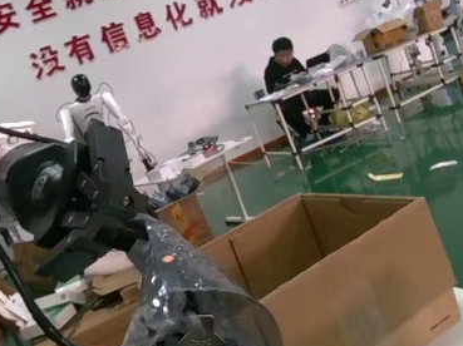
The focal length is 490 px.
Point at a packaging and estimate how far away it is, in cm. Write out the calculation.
Pixel: (388, 35)
Edge pixels: (363, 44), (407, 28)
Size in pixels = √((407 − 363)² + (44 − 28)²) = 47 px
Real size ≈ 41.0 cm
Distance = focal length × real size / size in pixels = 490 × 41.0 / 47 = 427.4 cm
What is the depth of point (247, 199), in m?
4.086
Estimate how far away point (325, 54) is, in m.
4.662
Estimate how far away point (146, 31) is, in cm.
491.7
